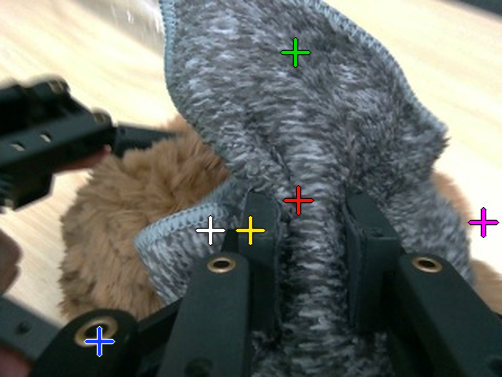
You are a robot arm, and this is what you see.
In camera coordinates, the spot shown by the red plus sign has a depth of 0.088 metres.
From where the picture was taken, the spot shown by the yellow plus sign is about 0.077 metres away.
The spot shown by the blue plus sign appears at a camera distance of 0.056 metres.
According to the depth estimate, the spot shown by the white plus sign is 0.095 metres from the camera.
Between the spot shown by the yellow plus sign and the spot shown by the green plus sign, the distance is 0.054 metres.
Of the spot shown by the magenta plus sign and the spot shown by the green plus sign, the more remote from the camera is the spot shown by the magenta plus sign.
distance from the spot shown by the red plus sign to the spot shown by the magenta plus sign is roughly 0.211 metres
